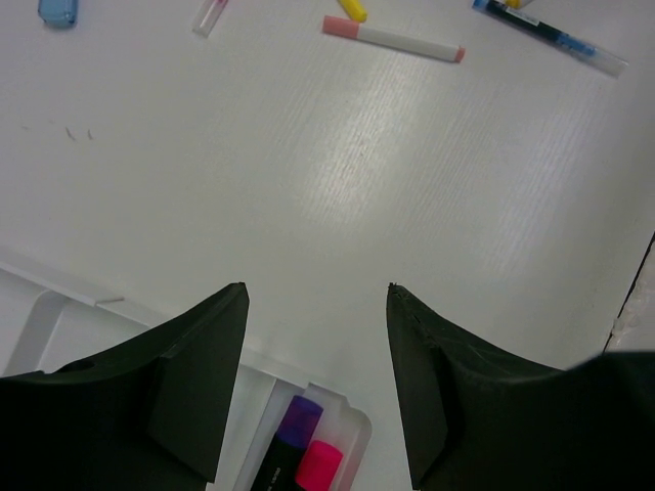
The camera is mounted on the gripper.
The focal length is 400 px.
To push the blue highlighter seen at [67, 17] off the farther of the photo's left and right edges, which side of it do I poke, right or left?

Left.

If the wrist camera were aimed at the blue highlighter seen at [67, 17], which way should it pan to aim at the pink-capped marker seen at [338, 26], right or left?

Right.

